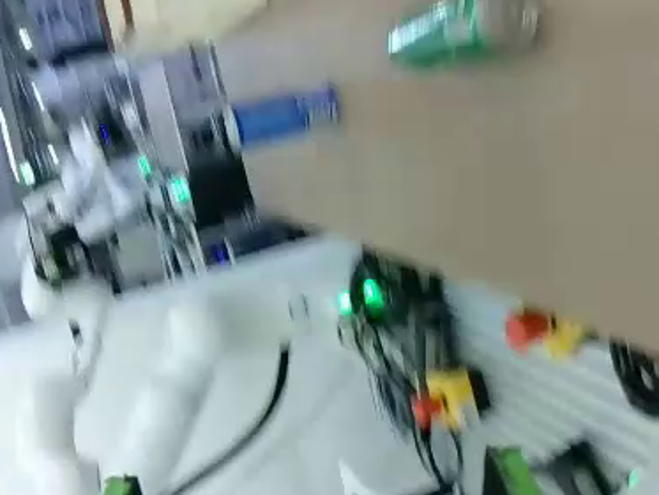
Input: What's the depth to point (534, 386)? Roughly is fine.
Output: 78 centimeters.
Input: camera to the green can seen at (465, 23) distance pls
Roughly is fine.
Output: 40 centimeters.
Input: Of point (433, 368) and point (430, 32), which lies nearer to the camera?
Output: Point (430, 32).
